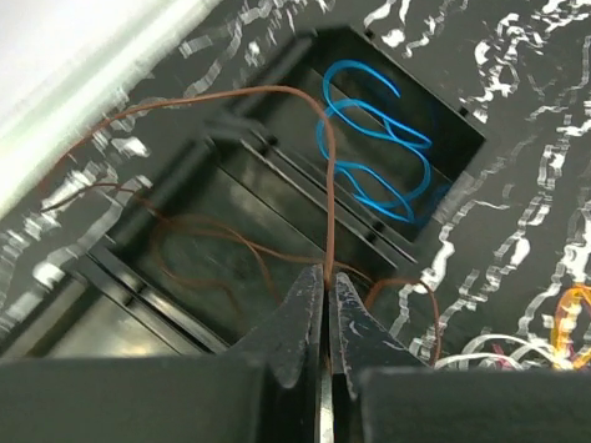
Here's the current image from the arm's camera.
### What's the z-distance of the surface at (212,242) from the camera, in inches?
14.7 in.

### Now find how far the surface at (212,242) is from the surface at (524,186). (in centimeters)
28.0 cm.

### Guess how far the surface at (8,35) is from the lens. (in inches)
13.8 in.

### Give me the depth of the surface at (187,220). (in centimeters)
37.3 cm.

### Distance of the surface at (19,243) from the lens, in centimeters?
35.6 cm.

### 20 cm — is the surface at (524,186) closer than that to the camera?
No.

